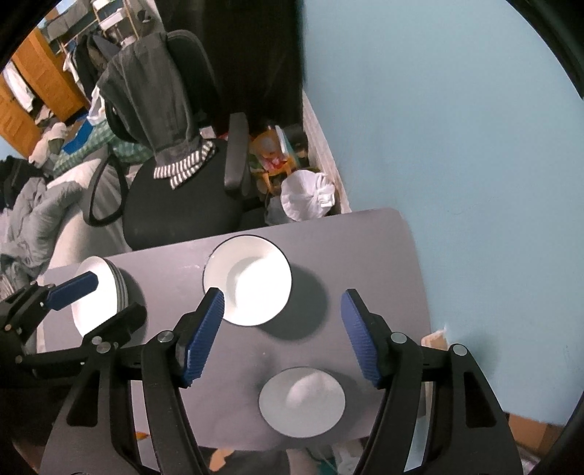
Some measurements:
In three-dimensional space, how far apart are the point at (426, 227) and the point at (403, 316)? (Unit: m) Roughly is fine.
0.14m.
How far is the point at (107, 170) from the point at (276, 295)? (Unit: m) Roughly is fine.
1.30m.
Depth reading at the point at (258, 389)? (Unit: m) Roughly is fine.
0.29m.
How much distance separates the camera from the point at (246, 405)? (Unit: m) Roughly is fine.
0.28m.
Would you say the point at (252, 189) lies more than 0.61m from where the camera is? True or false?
True.
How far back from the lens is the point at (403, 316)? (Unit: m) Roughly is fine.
0.30m.
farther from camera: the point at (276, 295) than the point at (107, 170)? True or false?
False.
